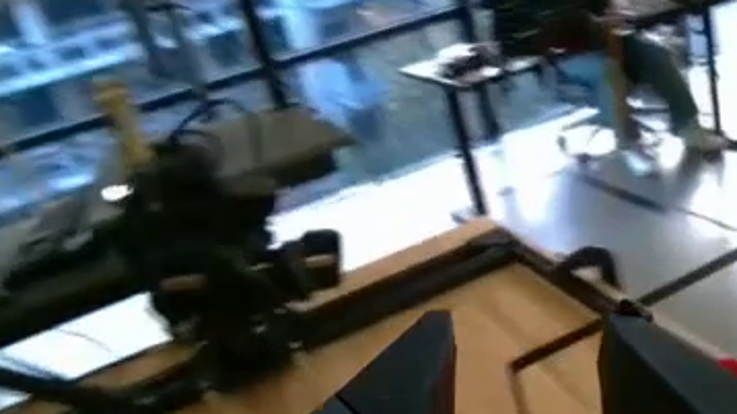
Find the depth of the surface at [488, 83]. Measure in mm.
The depth is 2526 millimeters.
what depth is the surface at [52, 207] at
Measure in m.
Approximately 1.560 meters.
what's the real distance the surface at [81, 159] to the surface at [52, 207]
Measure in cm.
Roughly 229.0 centimeters.
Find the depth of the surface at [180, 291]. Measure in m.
I'd say 0.605 meters.
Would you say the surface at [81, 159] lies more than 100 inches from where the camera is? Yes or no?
yes
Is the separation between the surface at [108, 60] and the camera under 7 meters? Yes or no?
yes
